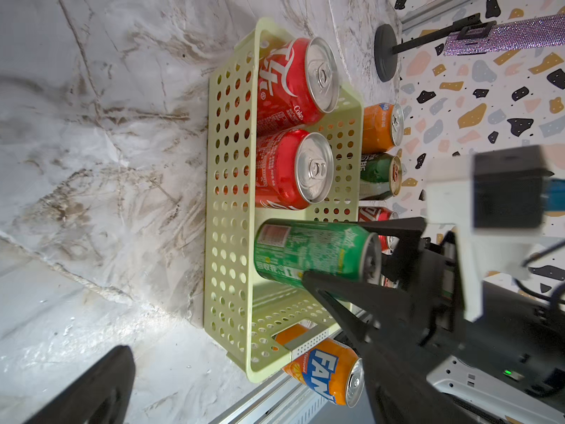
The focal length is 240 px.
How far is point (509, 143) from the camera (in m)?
0.589
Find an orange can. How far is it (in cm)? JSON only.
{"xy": [384, 117], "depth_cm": 32.7}
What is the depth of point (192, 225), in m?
0.257
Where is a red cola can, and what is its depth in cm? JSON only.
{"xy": [299, 87], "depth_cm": 19.2}
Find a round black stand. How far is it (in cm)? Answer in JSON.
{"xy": [384, 39], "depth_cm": 54.4}
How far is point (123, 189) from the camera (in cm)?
20.8
